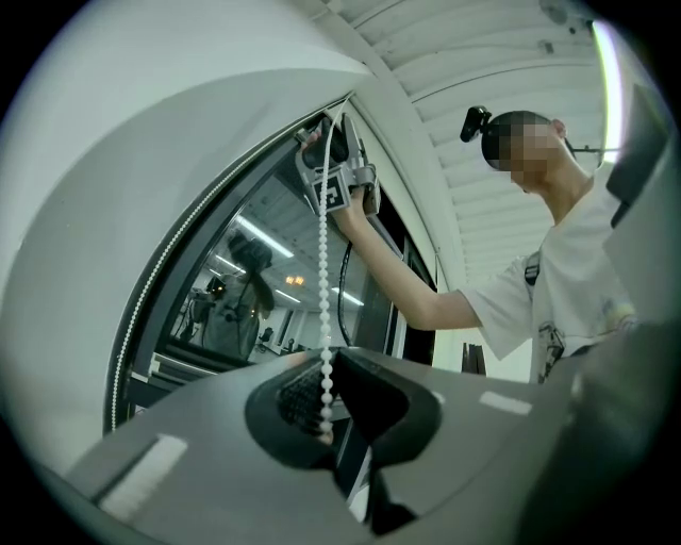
Query: Assess if the surface at (190, 238) is at a larger distance from the camera than the surface at (439, 288). (yes/no)
Result: no
Query: camera to the surface at (459, 237) distance pls
Round it. Don't use digits.
Result: one hundred sixty-six centimetres
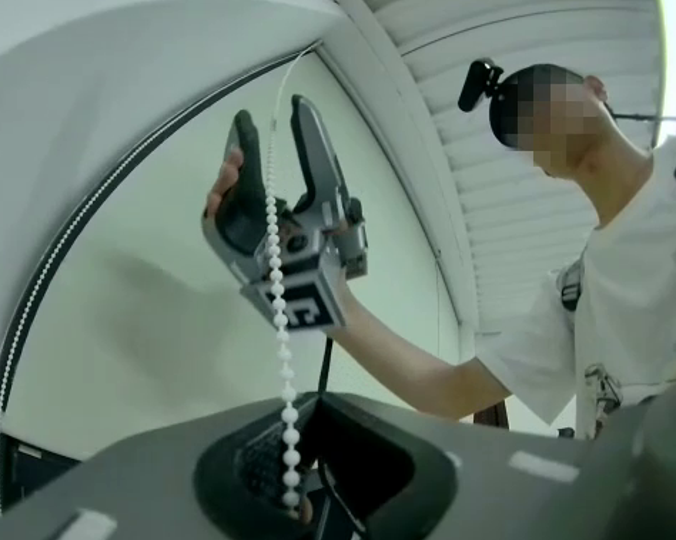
Query: Assess if the surface at (177, 376) is at a larger distance from the camera than the surface at (417, 329). (yes/no)
Result: no
Query: camera to the surface at (505, 217) distance pls
Round it. Don't use digits.
Result: one hundred sixty-four centimetres
